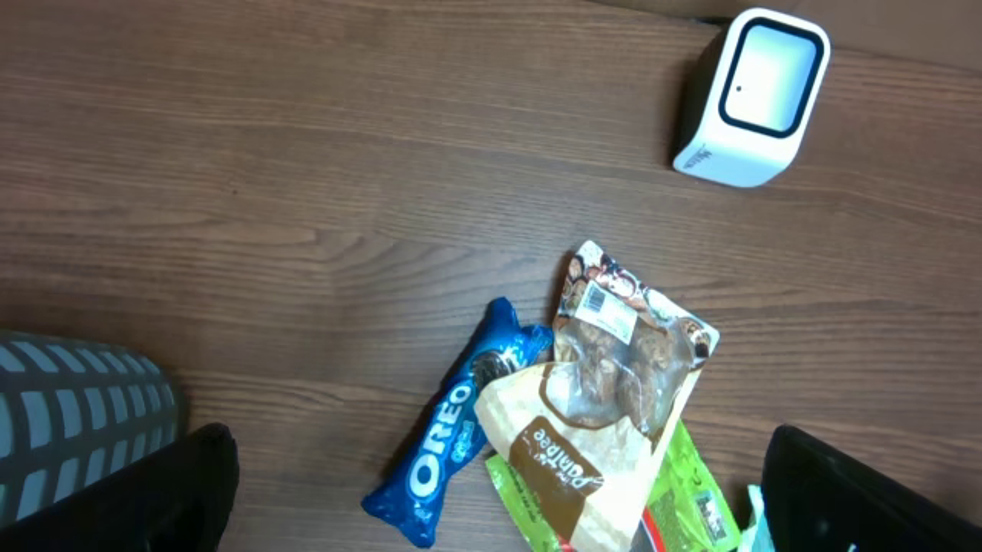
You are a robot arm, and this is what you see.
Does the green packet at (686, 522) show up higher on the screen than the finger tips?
No.
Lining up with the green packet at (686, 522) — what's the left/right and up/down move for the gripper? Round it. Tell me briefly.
Needs 16 centimeters right and 28 centimeters down to point at the green packet at (686, 522).
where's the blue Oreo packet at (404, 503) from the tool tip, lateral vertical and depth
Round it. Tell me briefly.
Travel 6 centimeters left, 23 centimeters down and 18 centimeters forward.
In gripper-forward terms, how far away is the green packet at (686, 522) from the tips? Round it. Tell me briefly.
Close to 20 centimeters.
